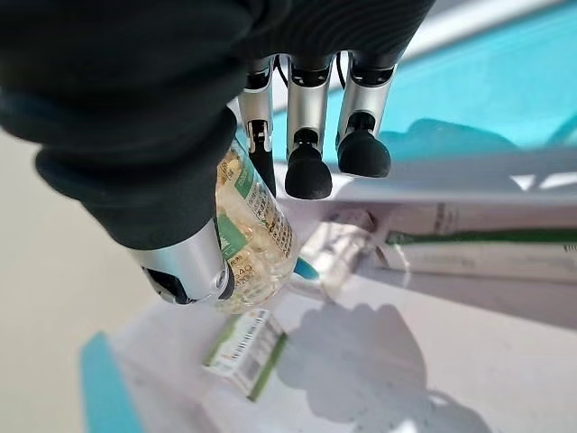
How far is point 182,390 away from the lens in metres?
0.251

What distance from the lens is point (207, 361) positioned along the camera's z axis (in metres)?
0.249

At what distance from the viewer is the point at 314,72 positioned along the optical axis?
3.86 inches

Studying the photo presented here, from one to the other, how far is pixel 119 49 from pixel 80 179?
2.0 centimetres

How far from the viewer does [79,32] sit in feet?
0.104

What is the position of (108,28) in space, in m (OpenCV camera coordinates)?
(-0.020, -0.022, 0.032)

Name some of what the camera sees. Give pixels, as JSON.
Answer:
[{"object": "bottle", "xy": [257, 237]}]

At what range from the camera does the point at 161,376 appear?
0.240m

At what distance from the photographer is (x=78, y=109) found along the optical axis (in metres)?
0.036

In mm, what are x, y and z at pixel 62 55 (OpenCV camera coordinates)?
(-26, -19, 33)

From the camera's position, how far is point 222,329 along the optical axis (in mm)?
270

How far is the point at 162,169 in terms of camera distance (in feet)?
0.148
